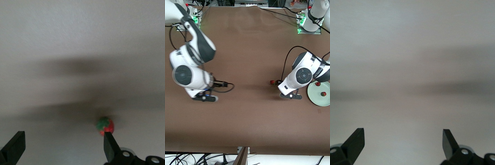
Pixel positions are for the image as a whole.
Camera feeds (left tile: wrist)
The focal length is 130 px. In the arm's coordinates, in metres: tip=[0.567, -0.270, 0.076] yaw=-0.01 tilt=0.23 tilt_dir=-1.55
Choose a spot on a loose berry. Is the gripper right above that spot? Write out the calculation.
Loose berry: pixel (105, 126)
Going straight down, the gripper lands at: (67, 104)
Gap right in the image ≈ 0.066 m
Gap up in the image ≈ -0.033 m
Image right, in the arm's axes = (cos(yaw), sin(yaw)) = (cos(-0.01), sin(-0.01)) = (1.000, -0.010)
Image up, in the arm's axes = (-sin(yaw), cos(yaw)) = (0.010, 1.000)
Move = gap right × image right + gap up × image up = 0.066 × (1.000, -0.010) + (-0.033) × (0.010, 1.000) = (0.066, -0.034) m
Target = tip + move = (0.567, -0.270) + (0.066, -0.034) = (0.633, -0.304) m
Distance to move = √(0.066² + (-0.034)²) = 0.074 m
Lined up (within 0.02 m)? 0.074 ≥ 0.02, so no
